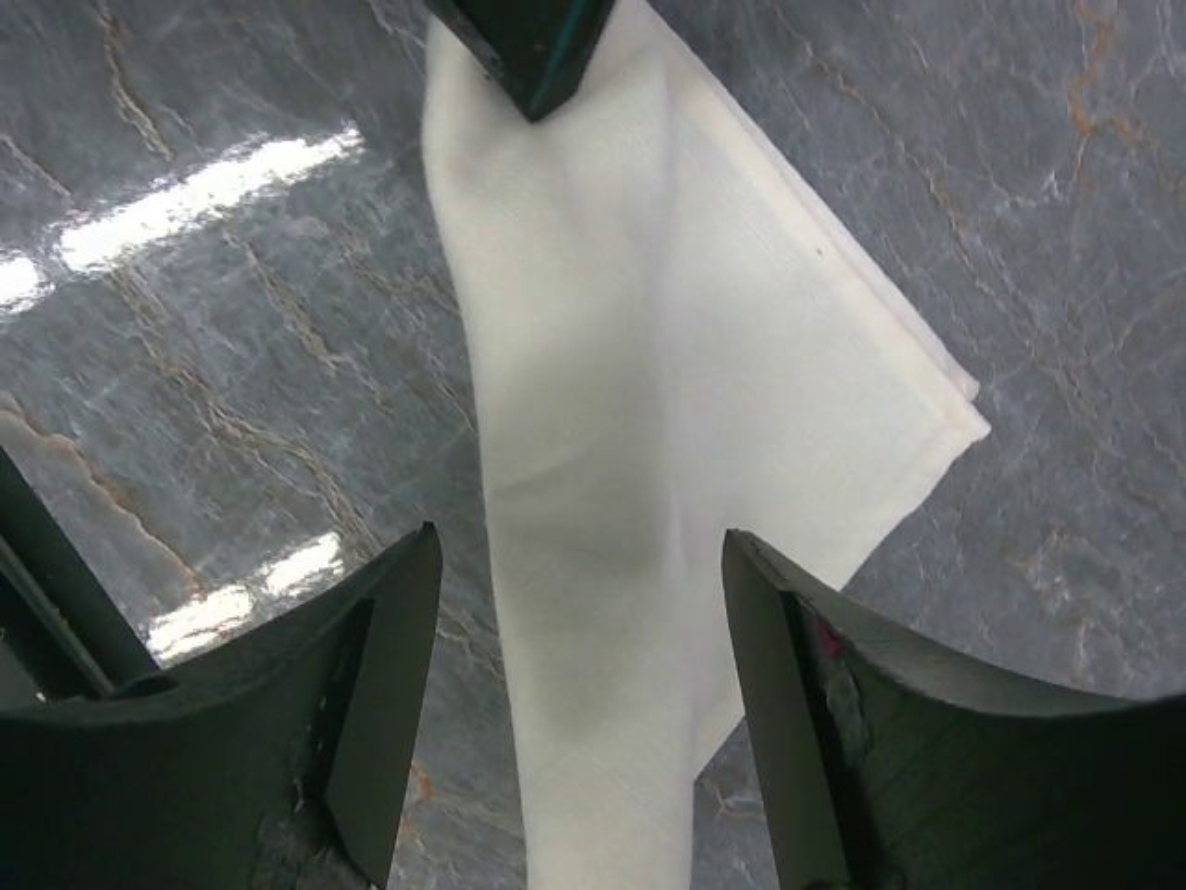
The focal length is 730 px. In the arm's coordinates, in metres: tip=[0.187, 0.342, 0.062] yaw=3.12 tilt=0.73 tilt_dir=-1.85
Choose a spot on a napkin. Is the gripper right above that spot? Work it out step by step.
Napkin: pixel (697, 360)
Where the gripper would land: (554, 513)
Gap right in the image ≈ 0.043 m
Gap up in the image ≈ 0.036 m
Image right, in the arm's axes = (cos(yaw), sin(yaw)) = (cos(3.12), sin(3.12)) = (-1.000, 0.022)
Image up, in the arm's axes = (-sin(yaw), cos(yaw)) = (-0.022, -1.000)
Move = gap right × image right + gap up × image up = 0.043 × (-1.000, 0.022) + 0.036 × (-0.022, -1.000) = (-0.044, -0.035) m
Goal = tip + move = (0.187, 0.342) + (-0.044, -0.035) = (0.143, 0.307) m
Distance to move = √((-0.044)² + (-0.035)²) = 0.056 m
Lined up (within 0.02 m)? 0.056 ≥ 0.02, so no
